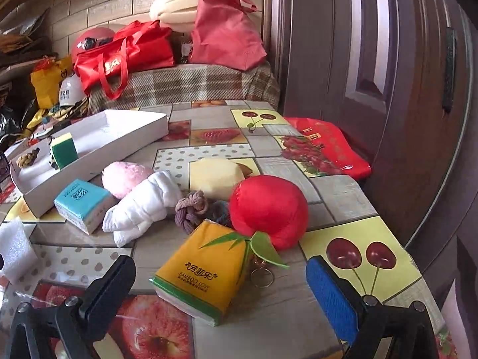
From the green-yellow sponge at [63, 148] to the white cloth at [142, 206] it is 225 millimetres.
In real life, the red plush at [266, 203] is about 64 millimetres long.
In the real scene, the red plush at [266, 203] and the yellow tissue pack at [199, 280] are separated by 71 millimetres, point to point.
